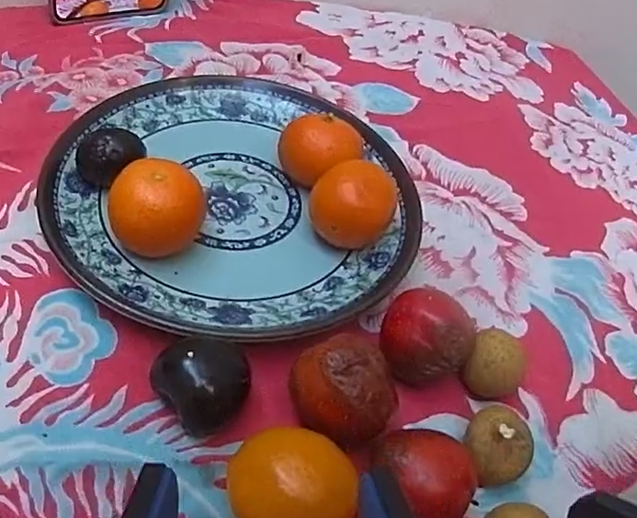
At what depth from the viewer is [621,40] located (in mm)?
454

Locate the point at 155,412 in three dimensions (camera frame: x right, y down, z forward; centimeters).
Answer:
(-4.9, 4.6, 15.9)

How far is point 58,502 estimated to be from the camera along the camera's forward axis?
0.134 meters

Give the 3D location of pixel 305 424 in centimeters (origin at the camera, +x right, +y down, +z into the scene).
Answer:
(-0.3, 4.8, 15.8)

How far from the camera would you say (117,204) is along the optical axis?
178mm

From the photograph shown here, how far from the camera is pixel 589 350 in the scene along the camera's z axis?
0.214 metres

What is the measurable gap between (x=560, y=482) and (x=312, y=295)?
110 mm

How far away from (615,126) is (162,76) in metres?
0.319

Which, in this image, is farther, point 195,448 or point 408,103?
point 408,103

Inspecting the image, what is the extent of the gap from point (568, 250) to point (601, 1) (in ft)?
1.011

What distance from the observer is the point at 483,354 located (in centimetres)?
17.9

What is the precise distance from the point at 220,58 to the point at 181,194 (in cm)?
14.8

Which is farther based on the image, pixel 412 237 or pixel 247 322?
pixel 412 237

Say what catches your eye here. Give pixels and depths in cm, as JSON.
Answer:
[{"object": "red round fruit", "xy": [427, 477], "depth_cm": 13.8}, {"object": "blue-and-white patterned plate", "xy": [233, 306], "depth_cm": 18.7}, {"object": "round loose orange", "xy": [292, 492], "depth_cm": 12.7}]

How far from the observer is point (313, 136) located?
0.219 m

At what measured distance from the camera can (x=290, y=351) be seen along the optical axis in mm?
182

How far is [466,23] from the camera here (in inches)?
16.40

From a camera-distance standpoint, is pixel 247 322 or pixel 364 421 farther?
pixel 247 322
